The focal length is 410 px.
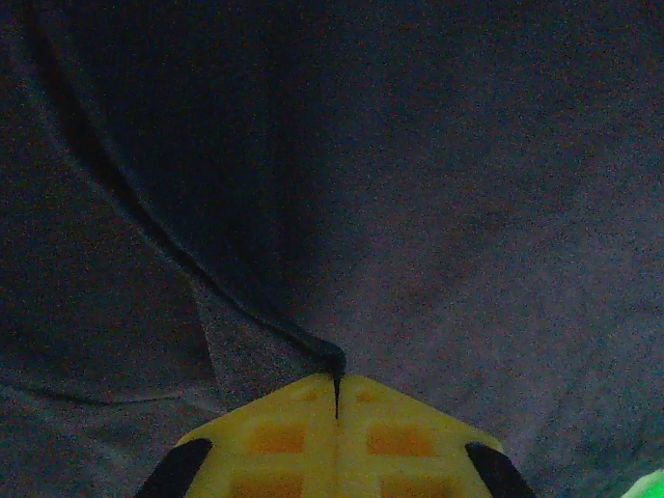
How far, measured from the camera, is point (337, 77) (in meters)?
0.114

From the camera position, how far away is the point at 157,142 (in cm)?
10.2

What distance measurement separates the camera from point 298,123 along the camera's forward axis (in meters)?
0.116

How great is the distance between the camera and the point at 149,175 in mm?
105

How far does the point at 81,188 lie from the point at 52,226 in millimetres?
13

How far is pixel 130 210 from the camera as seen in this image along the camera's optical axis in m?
0.103

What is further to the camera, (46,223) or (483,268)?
(483,268)

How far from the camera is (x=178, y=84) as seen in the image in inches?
3.90

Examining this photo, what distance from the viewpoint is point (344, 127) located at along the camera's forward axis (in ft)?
0.403

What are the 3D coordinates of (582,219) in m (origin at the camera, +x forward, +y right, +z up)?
(0.191, 0.120, 0.014)

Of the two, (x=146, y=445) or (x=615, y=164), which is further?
(x=615, y=164)

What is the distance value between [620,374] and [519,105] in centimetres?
24.5

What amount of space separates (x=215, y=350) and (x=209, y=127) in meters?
0.068

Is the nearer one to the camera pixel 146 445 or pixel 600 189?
pixel 146 445

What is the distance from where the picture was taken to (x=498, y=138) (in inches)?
5.89

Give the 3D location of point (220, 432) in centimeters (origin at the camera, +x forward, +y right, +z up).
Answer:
(6.5, -1.8, -3.0)

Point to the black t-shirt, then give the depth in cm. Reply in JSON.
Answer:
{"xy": [414, 206], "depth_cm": 14.7}

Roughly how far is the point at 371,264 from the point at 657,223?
0.578ft
